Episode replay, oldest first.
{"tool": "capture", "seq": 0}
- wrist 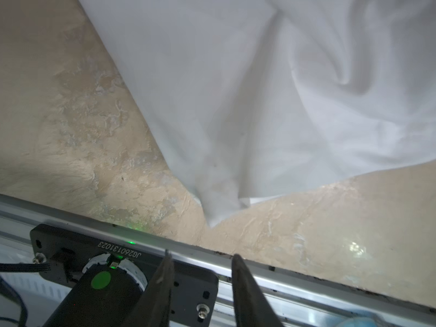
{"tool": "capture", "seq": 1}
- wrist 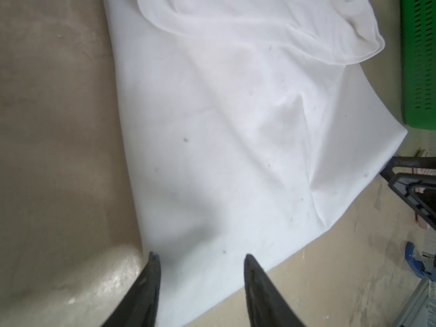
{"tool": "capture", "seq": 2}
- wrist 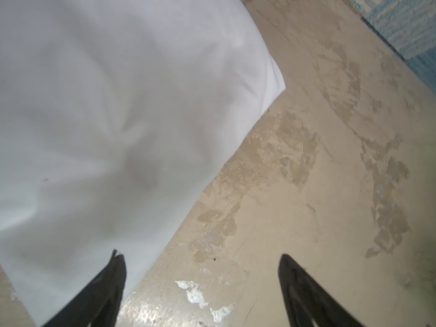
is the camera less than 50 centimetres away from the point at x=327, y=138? yes
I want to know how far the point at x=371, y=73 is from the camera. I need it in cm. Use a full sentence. From where the picture was taken, the point at x=371, y=73 is about 32.8 centimetres away.
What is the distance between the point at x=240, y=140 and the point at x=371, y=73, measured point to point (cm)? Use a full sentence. From the point at x=240, y=140 to the point at x=371, y=73 it is 31.3 centimetres.
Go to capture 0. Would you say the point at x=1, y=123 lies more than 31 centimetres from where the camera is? no
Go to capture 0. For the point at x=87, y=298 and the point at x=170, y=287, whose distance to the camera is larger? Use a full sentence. Of the point at x=87, y=298 and the point at x=170, y=287, the one farther from the camera is the point at x=87, y=298.
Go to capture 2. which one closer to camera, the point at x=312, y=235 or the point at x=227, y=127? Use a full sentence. Comparing the point at x=312, y=235 and the point at x=227, y=127, the smaller distance from the camera belongs to the point at x=227, y=127.
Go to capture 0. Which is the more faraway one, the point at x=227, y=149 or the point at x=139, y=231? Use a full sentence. Out of the point at x=227, y=149 and the point at x=139, y=231, the one further from the camera is the point at x=139, y=231.
